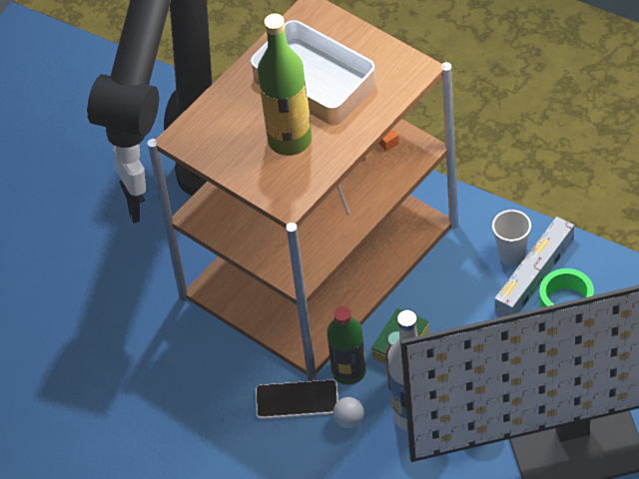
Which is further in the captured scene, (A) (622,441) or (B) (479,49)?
(B) (479,49)

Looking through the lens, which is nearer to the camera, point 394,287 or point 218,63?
point 394,287

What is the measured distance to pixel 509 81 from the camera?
19.983ft

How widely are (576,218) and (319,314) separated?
1.41 metres

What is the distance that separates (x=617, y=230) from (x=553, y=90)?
44.7cm

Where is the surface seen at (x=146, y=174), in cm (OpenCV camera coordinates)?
(-33.4, -12.6, 480.9)

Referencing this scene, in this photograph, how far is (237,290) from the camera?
15.126 ft

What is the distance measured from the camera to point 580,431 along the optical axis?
4362 millimetres

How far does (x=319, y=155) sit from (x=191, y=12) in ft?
1.34

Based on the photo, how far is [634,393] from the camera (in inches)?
168.63

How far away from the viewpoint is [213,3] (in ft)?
20.71

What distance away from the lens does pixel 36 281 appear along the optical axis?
4676mm

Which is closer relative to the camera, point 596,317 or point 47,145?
point 596,317

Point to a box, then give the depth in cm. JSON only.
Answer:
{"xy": [534, 267], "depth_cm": 455.5}

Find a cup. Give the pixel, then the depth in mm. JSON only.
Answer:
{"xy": [511, 236], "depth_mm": 4627}

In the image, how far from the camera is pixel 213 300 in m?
4.60

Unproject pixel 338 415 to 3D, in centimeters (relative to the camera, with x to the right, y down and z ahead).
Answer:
(3.4, 31.1, 440.0)

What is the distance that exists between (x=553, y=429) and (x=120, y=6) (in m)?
2.34

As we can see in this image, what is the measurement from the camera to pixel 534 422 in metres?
4.28
